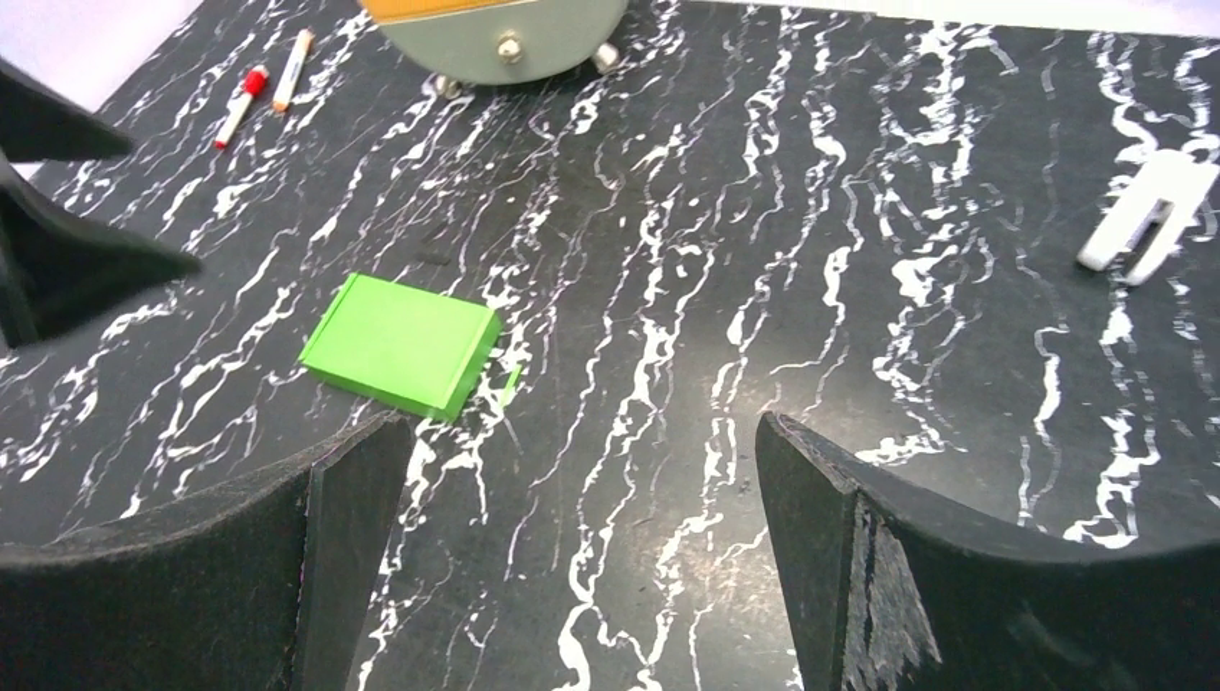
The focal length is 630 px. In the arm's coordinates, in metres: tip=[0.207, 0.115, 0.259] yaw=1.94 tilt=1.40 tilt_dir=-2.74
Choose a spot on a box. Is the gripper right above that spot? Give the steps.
Box: at (399, 346)
Going straight down, the gripper lands at: (670, 591)
Offset right in the picture ≈ -0.183 m
Offset up in the picture ≈ 0.168 m
Picture right, in the arm's axes = (cos(yaw), sin(yaw)) = (cos(1.94), sin(1.94)) = (-0.361, 0.933)
Picture up, in the arm's axes = (-sin(yaw), cos(yaw)) = (-0.933, -0.361)
Move = offset right · picture right + offset up · picture up = -0.183 · (-0.361, 0.933) + 0.168 · (-0.933, -0.361) = (-0.091, -0.231) m
New position = tip + move = (0.207, 0.115) + (-0.091, -0.231) = (0.116, -0.116) m
Distance to move = √((-0.091)² + (-0.231)²) = 0.248 m
Lined up (within 0.02 m)? 0.248 ≥ 0.02, so no
